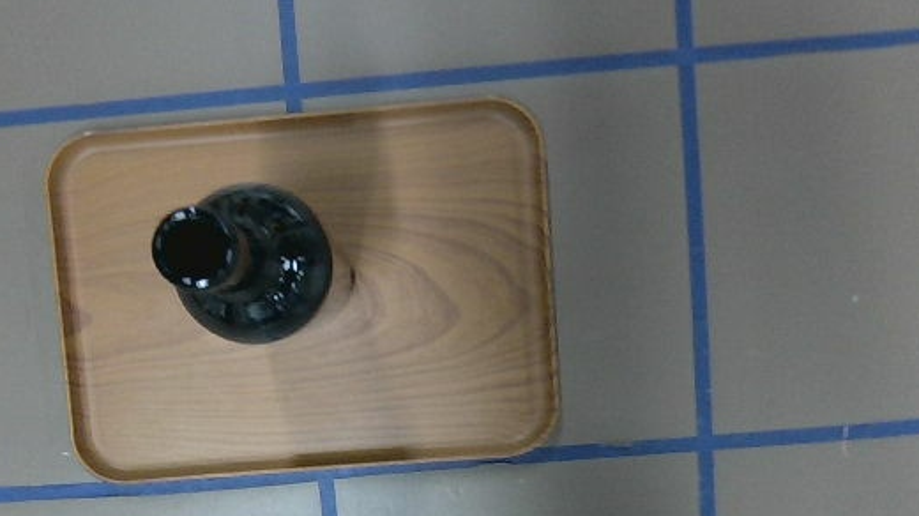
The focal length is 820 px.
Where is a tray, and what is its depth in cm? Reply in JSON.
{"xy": [435, 363], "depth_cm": 51.7}
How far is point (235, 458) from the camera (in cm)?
52.6
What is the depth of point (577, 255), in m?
0.510
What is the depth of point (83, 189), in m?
0.515
